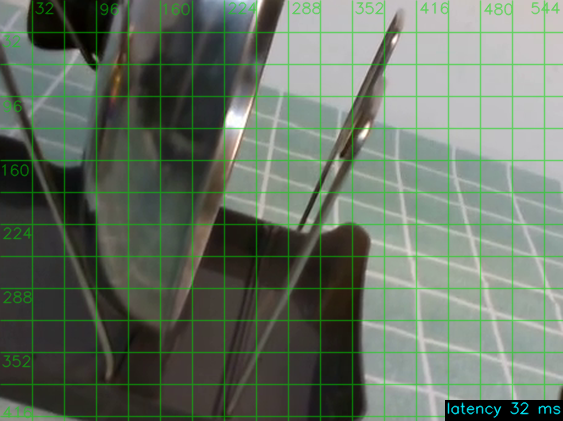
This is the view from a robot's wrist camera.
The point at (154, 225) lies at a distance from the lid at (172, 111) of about 3.5 cm.
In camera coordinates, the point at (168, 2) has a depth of 18.9 cm.
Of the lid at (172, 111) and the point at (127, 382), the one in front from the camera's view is the lid at (172, 111).
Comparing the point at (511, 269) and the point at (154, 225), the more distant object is the point at (511, 269).
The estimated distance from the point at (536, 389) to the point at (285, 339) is 15.3 cm.
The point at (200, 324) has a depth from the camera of 37.1 cm.
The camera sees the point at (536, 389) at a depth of 41.8 cm.
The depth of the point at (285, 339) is 38.1 cm.
